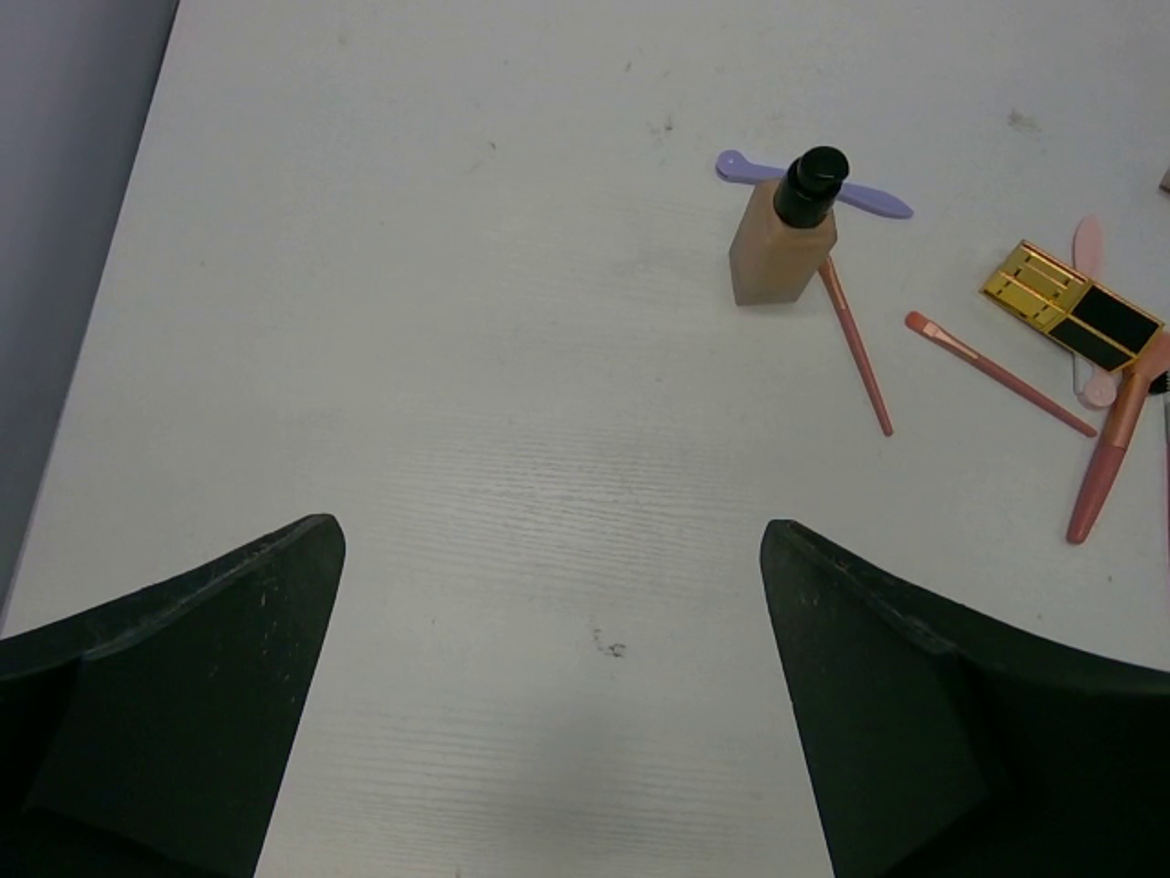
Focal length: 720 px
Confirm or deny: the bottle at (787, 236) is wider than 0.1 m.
no
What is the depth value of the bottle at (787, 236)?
The bottle at (787, 236) is at a depth of 29.5 cm.
